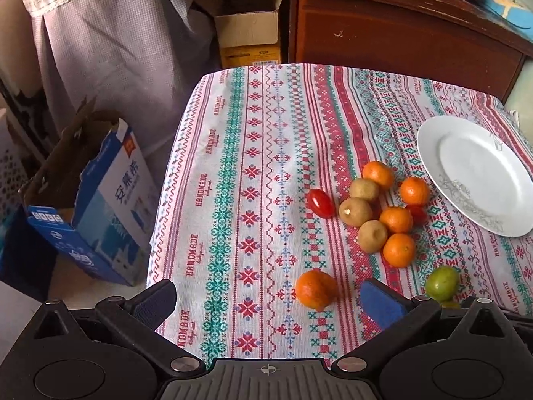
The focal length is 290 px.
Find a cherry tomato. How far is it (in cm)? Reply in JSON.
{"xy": [318, 201], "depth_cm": 25.9}
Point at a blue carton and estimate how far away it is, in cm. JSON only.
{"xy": [92, 199], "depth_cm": 39.7}
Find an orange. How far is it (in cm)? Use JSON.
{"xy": [398, 249], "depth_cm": 22.2}
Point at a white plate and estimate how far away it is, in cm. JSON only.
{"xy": [477, 172], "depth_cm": 30.0}
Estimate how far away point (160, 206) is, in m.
0.281
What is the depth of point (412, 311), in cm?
8.5
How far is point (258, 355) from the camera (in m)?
0.191
